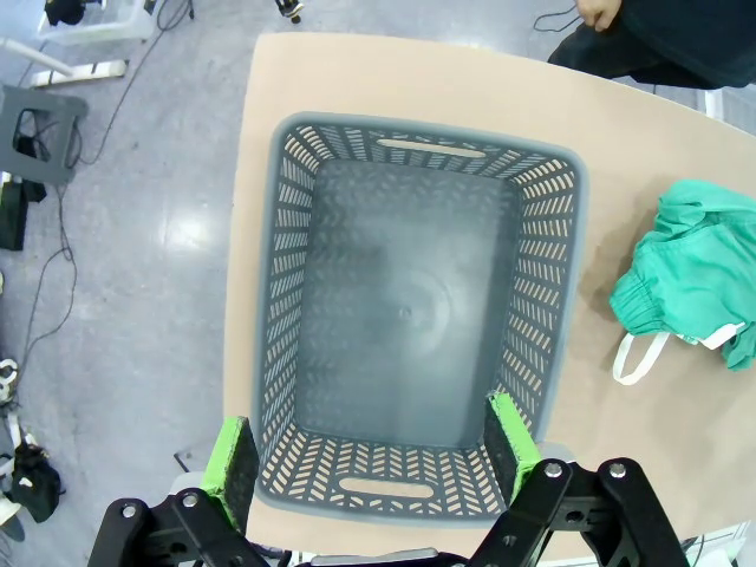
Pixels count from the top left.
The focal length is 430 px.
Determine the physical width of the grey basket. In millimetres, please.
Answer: about 219 mm
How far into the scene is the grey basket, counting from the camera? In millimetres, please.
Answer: about 401 mm
